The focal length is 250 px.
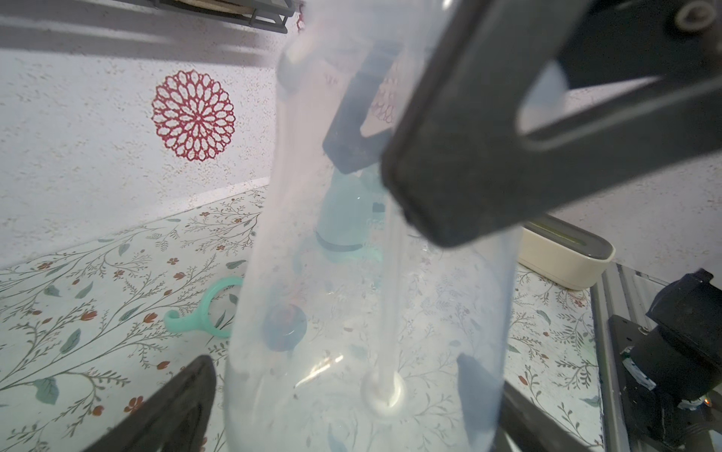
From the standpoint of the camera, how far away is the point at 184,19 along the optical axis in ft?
1.501

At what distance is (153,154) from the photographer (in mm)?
495

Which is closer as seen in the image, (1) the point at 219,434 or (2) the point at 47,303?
(1) the point at 219,434

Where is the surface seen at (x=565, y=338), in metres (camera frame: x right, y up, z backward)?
(0.323, -0.157, -0.367)

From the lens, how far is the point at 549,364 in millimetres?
331

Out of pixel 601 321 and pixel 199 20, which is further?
pixel 199 20

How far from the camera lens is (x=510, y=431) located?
0.235 ft

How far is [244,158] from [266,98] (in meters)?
0.150

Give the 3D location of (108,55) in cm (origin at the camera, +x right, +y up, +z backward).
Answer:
(-37.1, 24.9, -39.9)

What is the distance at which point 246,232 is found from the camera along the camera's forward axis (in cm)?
49.6

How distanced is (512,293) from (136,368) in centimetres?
53.8

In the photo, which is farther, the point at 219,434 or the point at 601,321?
the point at 601,321

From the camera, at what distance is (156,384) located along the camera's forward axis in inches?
10.52

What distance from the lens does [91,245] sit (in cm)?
42.0

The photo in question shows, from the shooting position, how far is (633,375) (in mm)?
317

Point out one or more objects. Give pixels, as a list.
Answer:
- mint handled ring (211, 309)

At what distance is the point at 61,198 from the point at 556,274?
85.8cm

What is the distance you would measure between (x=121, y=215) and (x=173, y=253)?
16.5 centimetres
